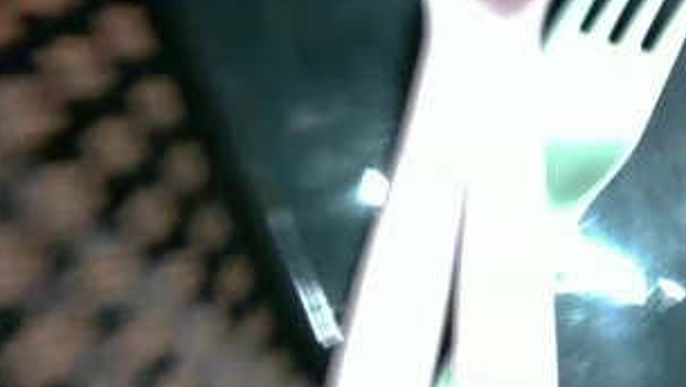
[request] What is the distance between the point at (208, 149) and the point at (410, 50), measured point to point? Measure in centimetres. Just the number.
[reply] 4.3
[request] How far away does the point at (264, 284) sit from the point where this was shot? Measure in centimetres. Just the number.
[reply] 15.4
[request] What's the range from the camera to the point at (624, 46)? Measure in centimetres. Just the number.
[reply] 13.1
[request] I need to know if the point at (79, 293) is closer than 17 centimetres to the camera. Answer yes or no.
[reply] yes
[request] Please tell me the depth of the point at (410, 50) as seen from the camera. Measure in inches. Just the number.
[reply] 5.6
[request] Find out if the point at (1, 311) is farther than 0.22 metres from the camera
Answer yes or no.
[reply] no
